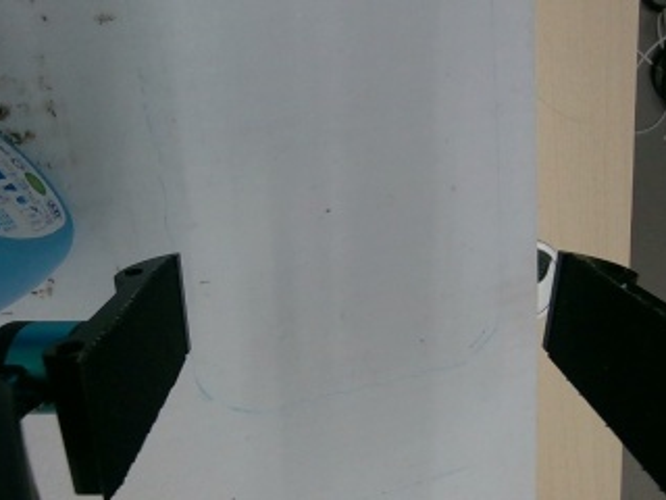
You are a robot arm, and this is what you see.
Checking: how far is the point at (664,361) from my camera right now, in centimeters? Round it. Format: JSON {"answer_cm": 7}
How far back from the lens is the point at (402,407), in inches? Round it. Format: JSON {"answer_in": 11}
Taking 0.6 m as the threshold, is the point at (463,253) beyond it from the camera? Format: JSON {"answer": false}
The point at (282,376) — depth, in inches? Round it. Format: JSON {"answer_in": 10}
